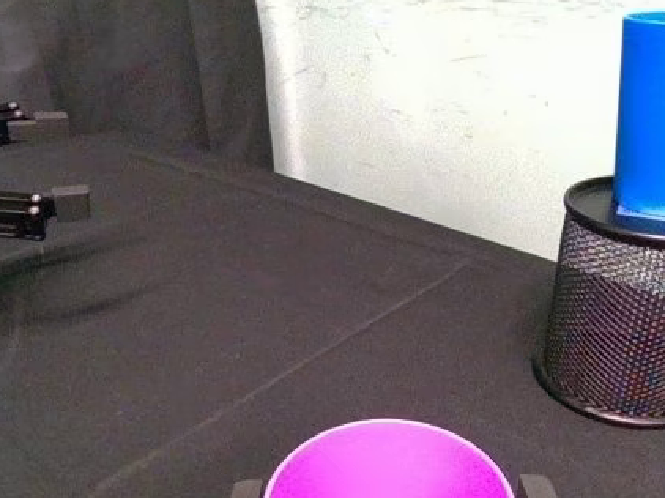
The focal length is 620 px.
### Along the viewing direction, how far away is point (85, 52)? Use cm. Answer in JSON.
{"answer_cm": 81.3}

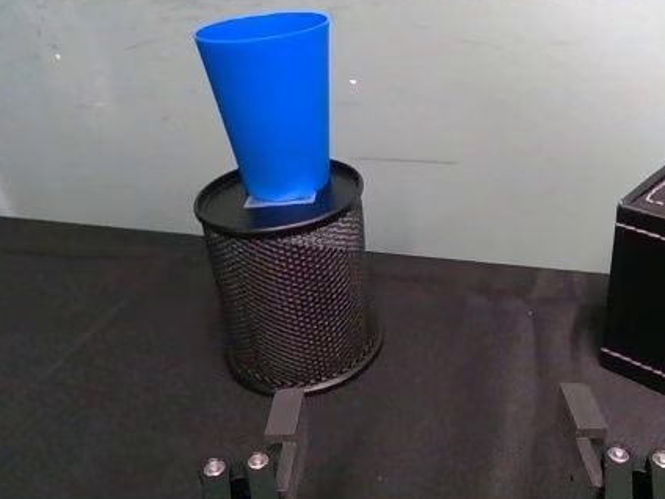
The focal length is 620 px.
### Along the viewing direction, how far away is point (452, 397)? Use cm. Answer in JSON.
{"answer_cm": 31.0}

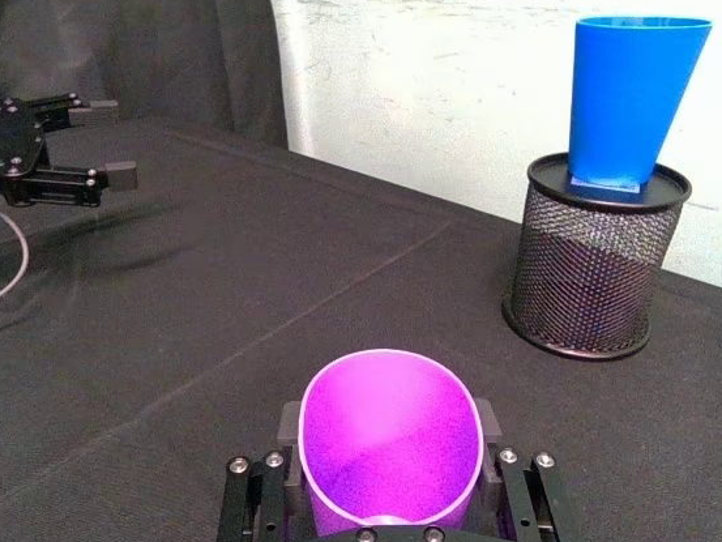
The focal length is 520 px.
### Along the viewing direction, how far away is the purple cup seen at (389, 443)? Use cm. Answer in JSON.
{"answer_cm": 17.4}

